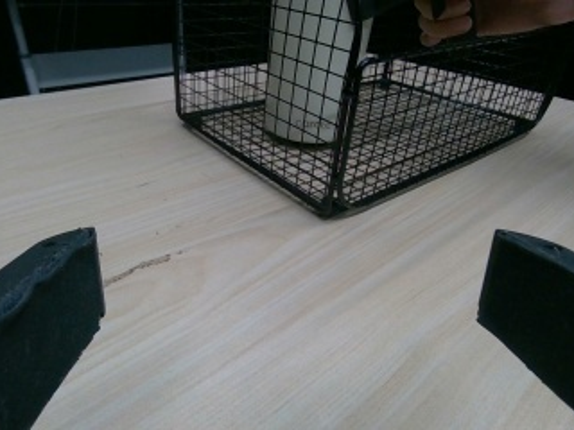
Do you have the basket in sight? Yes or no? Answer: yes
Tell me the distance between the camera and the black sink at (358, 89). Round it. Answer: No black sink in view, so I can't say.
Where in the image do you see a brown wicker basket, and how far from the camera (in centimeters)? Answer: I can't answer that: there isn't a brown wicker basket in the photo.
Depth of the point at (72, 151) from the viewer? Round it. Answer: 33 cm
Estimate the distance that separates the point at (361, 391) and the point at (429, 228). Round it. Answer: 14 cm
